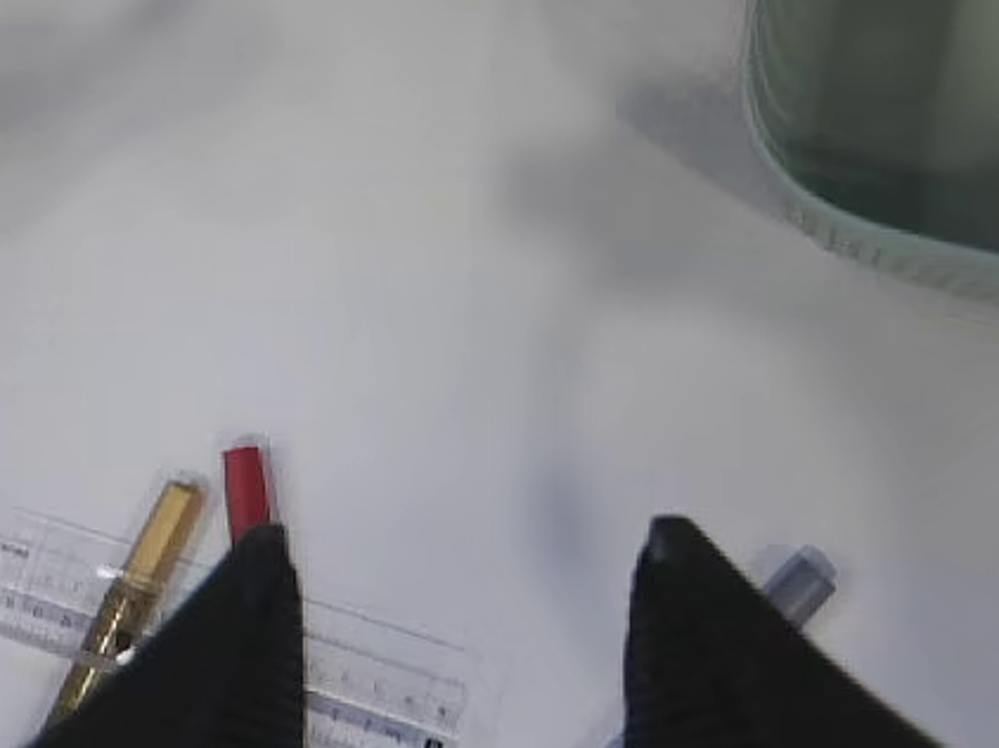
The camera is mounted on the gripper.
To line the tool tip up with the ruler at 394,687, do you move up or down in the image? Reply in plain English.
Move down in the image.
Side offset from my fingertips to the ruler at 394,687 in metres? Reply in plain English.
Something like 0.017 meters to the left.
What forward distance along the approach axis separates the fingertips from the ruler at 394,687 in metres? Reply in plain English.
Looks like 0.169 meters.
